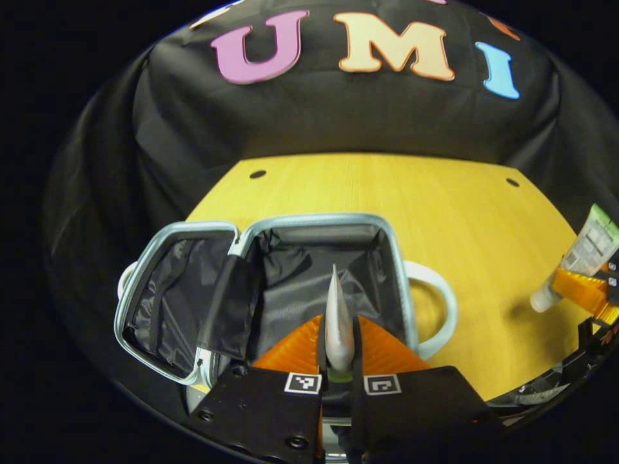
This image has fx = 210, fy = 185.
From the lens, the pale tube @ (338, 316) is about 10.7 centimetres away.
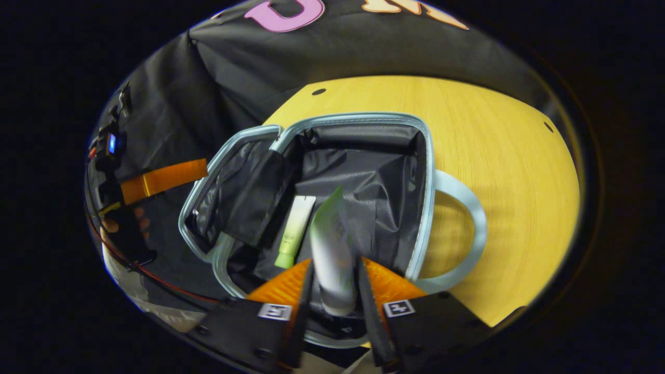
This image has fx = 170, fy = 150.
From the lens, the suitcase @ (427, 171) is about 15.0 centimetres away.
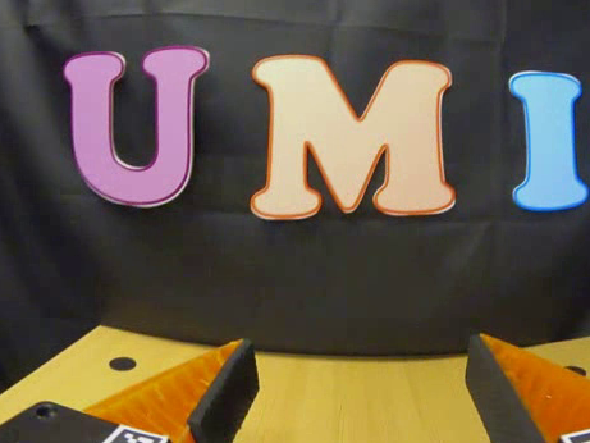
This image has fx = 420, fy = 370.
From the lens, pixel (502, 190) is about 61.8 centimetres away.
